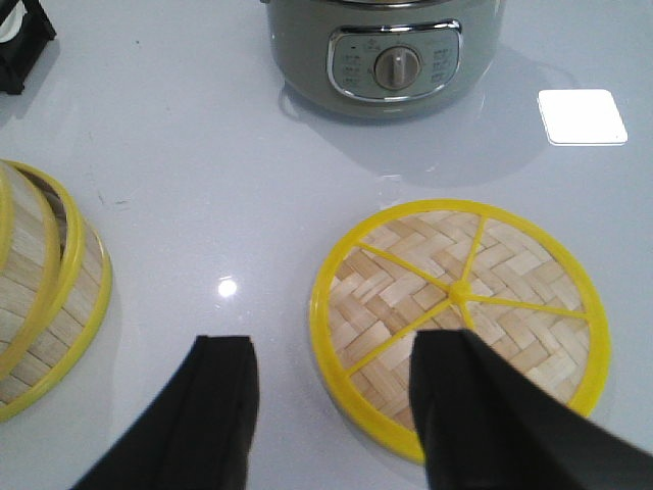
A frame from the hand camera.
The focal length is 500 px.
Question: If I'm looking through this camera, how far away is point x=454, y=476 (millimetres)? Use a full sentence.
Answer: In this image, the depth of point x=454, y=476 is roughly 76 mm.

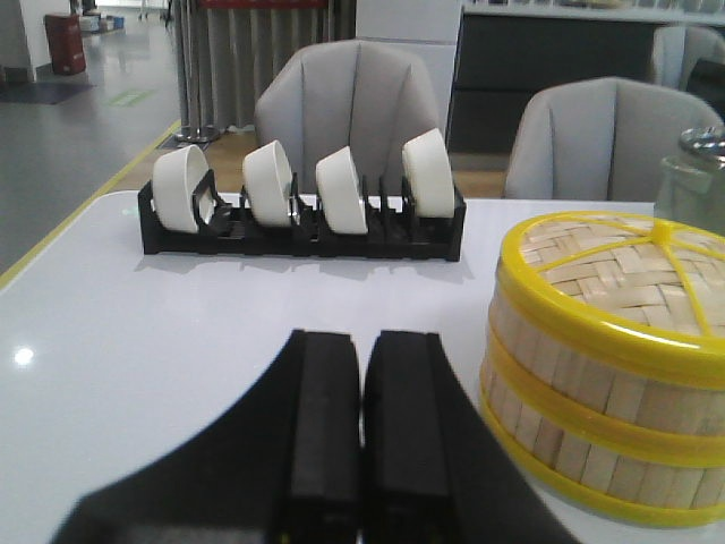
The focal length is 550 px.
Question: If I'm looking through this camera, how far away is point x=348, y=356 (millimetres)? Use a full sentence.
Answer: In this image, the depth of point x=348, y=356 is roughly 106 mm.

